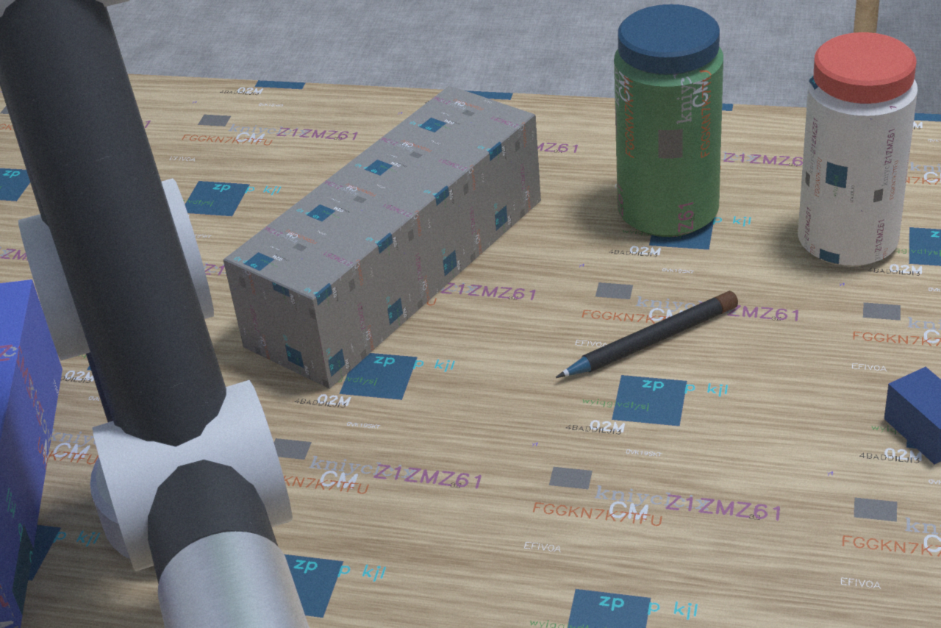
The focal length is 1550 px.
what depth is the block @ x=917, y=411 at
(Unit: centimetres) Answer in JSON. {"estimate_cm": 81.0}
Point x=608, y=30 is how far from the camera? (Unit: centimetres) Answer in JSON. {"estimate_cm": 248.7}
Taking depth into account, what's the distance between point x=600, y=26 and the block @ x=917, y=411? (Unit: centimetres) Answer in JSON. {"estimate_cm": 176.6}
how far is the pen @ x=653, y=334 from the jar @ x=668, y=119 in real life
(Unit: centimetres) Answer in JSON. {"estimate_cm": 12.8}
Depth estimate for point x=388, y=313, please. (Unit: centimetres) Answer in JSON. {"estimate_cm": 91.7}
